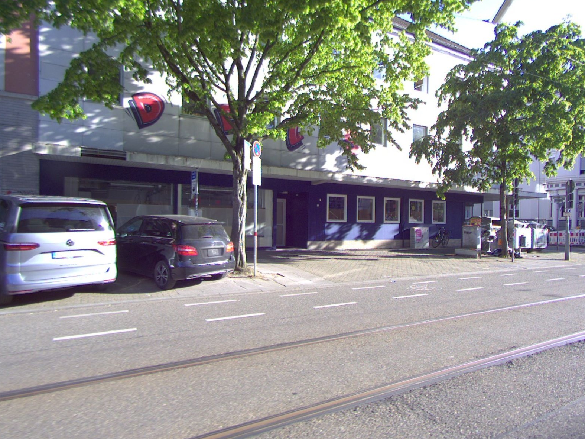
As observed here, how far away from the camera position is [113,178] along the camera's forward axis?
14212 mm

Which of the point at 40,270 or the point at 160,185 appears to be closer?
the point at 40,270

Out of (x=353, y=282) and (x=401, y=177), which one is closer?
(x=353, y=282)

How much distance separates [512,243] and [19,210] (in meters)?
19.7

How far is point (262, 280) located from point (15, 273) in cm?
474

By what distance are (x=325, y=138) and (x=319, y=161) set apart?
1930 millimetres

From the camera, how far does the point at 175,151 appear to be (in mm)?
12483

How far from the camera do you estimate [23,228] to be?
6.30 m

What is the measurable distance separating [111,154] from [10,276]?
20.6ft

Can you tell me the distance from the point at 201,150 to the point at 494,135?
11.9 meters

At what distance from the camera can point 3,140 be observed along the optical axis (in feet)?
38.0

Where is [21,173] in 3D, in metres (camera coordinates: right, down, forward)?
(-8.58, -1.40, 11.81)

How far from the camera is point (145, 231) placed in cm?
851

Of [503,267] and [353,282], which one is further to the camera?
[503,267]

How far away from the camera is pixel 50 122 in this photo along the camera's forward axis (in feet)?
39.7

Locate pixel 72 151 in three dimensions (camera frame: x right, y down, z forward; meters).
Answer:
(-6.74, -2.00, 11.40)

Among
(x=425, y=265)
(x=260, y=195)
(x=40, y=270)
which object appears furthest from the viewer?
(x=260, y=195)

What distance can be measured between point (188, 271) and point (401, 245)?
1332 cm

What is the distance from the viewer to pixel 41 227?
254 inches

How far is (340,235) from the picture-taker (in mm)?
17893

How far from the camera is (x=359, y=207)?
20.2 m

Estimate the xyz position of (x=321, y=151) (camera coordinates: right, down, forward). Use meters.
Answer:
(1.39, -3.10, 17.24)

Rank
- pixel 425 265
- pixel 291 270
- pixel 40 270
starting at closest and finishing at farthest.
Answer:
pixel 40 270
pixel 291 270
pixel 425 265
